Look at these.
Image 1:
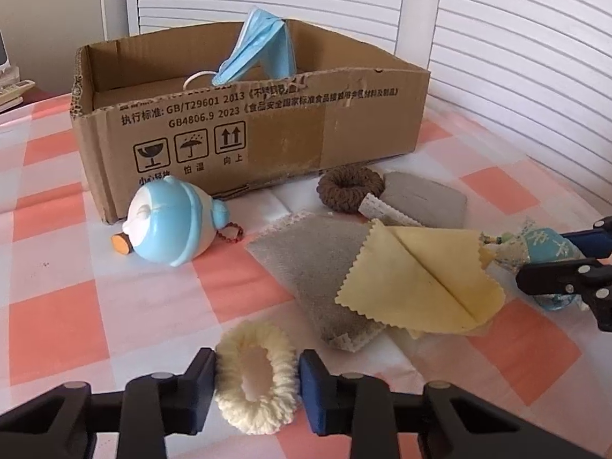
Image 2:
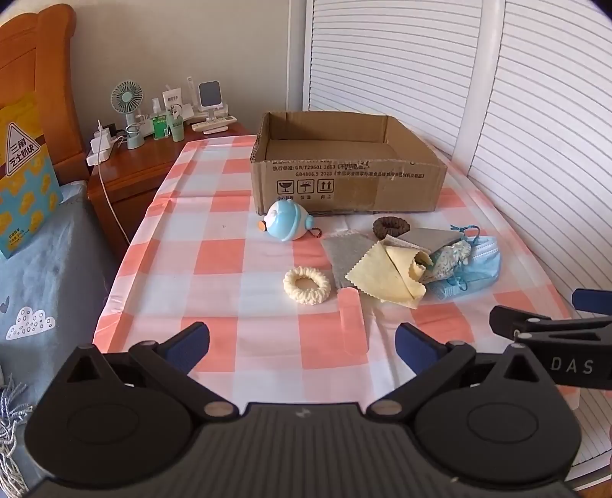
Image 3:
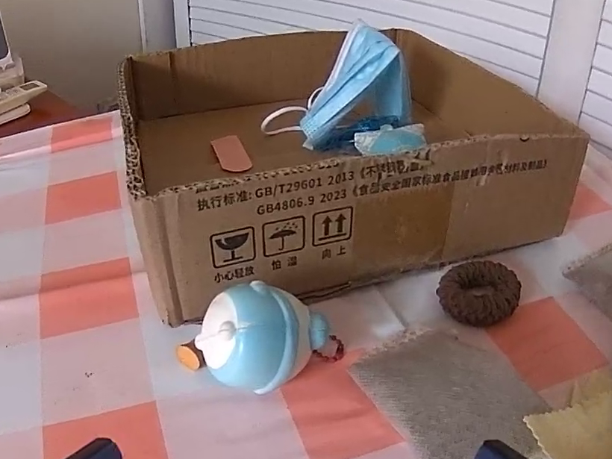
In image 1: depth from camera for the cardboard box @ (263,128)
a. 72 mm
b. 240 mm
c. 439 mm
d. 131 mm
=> b
